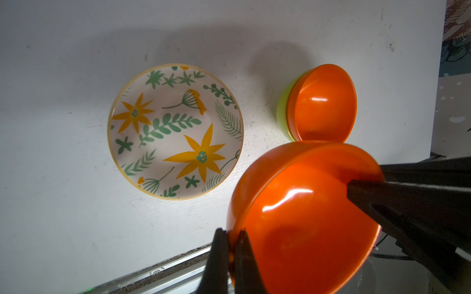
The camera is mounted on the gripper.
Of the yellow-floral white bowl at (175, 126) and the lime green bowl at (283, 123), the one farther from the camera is the lime green bowl.
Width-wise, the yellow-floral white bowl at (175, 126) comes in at 122mm.
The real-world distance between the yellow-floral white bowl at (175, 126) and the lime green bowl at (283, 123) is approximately 151mm.
